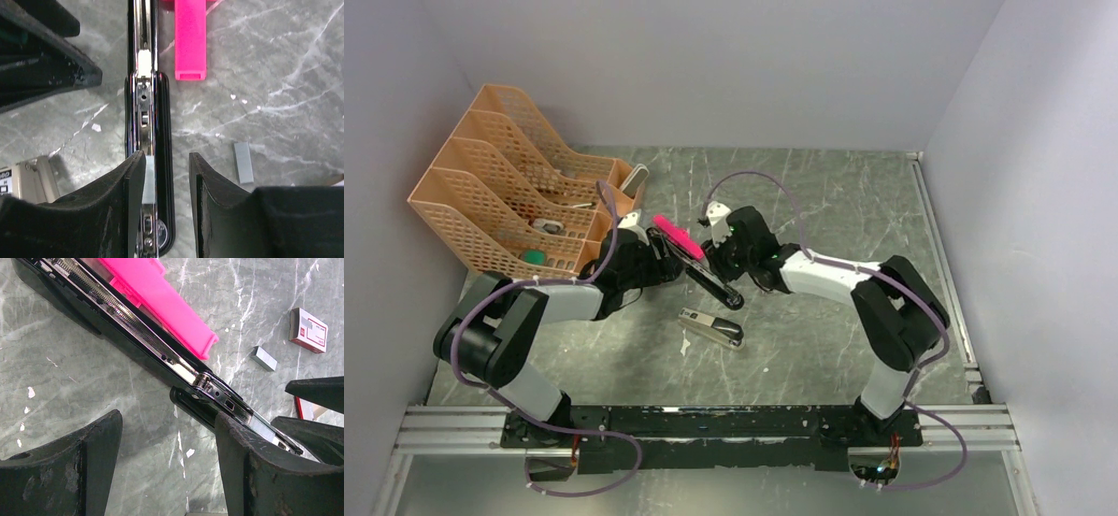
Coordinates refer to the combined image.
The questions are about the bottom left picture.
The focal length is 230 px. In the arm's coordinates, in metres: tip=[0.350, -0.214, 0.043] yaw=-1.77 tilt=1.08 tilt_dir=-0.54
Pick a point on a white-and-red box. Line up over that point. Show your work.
White-and-red box: at (308, 329)
Spot straight below the gripper: (144, 414)
Error right in the picture: about 0.210 m
Error up in the picture: about 0.104 m
Picture right, in the arm's axes = (cos(yaw), sin(yaw)) = (cos(-1.77), sin(-1.77)) = (-0.198, -0.980)
Picture up, in the arm's axes = (-sin(yaw), cos(yaw)) = (0.980, -0.198)
Move = error right * picture right + error up * picture up = 0.210 * (-0.198, -0.980) + 0.104 * (0.980, -0.198) = (0.060, -0.226) m
New position = tip + move = (0.350, -0.214) + (0.060, -0.226) = (0.410, -0.440) m
Distance to move = sqrt(0.060^2 + (-0.226)^2) = 0.234 m
Lined up to begin with (within 0.02 m)? 0.234 >= 0.02, so no
